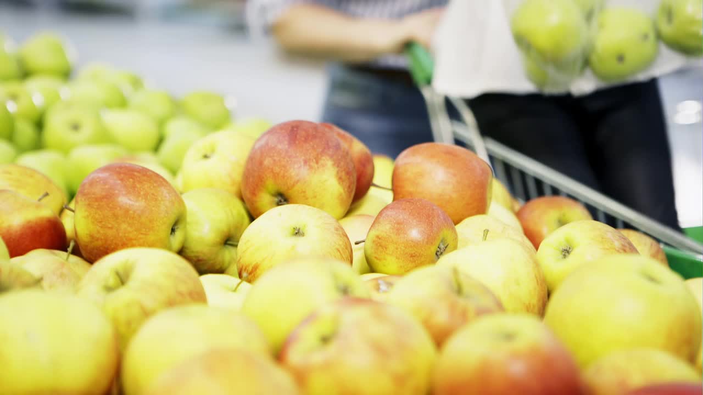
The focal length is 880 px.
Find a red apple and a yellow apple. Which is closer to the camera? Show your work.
Red apple: at (505, 359), depth ≈ 41.6 cm
Yellow apple: at (624, 309), depth ≈ 47.5 cm
Comparison: 41.6 < 47.5
Closer: red apple
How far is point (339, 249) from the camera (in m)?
0.608
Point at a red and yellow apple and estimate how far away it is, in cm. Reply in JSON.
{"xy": [299, 170], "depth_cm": 65.7}
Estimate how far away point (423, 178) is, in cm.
70.8
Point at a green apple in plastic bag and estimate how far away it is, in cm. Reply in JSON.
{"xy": [623, 44], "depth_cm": 84.4}
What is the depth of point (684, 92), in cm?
87.8
